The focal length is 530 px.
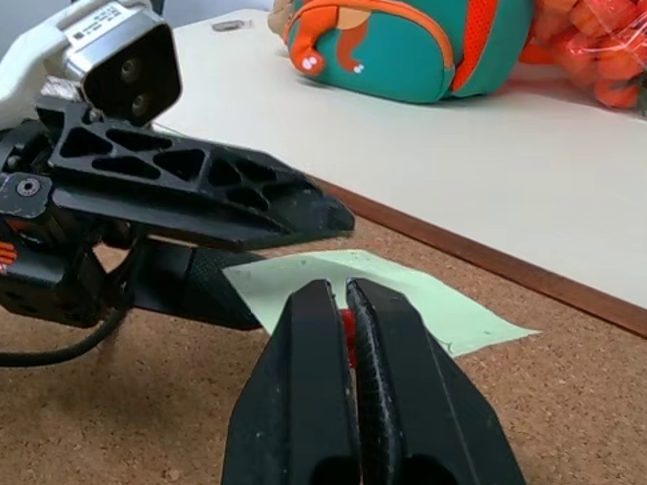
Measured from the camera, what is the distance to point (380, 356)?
7.1cm

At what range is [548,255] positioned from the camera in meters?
0.299

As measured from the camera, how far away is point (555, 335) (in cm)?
23.7

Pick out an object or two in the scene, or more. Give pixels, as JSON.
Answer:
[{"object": "red-headed pushpin", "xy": [347, 320]}]

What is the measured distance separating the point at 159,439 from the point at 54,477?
0.038 metres

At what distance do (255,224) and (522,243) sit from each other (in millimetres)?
220

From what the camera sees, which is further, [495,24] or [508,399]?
[495,24]

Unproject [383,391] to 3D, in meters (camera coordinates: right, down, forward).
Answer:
(0.007, 0.019, 0.066)

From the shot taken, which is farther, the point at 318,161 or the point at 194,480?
the point at 318,161

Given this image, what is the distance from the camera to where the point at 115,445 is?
0.188 meters

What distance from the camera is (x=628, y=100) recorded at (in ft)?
1.495

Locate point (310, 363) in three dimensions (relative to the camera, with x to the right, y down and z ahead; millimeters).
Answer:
(-2, 16, 67)

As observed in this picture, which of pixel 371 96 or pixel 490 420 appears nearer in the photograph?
pixel 490 420

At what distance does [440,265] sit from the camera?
0.278m

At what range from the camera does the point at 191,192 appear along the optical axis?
0.128 m

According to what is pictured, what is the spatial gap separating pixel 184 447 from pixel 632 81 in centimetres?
44.5

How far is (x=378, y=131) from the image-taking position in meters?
0.444

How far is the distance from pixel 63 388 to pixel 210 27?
66.9 cm
